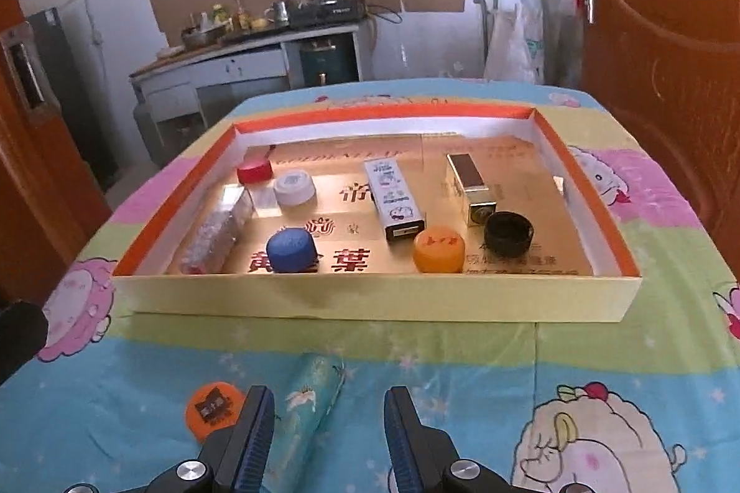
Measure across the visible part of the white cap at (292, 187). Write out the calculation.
Actual size ≈ 2.8 cm
Endpoints: (276, 190), (314, 184)
Apparent size = sqrt((314 - 276)^2 + (190 - 184)^2) = 38 px
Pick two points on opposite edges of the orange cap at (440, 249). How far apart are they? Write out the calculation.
Actual size ≈ 2.9 cm
Endpoints: (413, 249), (465, 249)
Apparent size = 465 - 413 = 52 px
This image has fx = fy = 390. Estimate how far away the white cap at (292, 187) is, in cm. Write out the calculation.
Distance = focal length * actual size / apparent size = 390 * 2.8 / 38 = 28.7 cm
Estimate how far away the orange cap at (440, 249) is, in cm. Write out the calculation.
Distance = focal length * actual size / apparent size = 390 * 2.9 / 52 = 21.8 cm
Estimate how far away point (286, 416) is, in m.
0.158
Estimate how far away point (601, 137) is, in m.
0.308
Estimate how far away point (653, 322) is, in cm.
15.8
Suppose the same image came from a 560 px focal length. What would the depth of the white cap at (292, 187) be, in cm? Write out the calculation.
Distance = focal length * actual size / apparent size = 560 * 2.8 / 38 = 41.3 cm
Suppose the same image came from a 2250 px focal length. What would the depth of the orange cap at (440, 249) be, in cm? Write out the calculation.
Distance = focal length * actual size / apparent size = 2250 * 2.9 / 52 = 125.5 cm
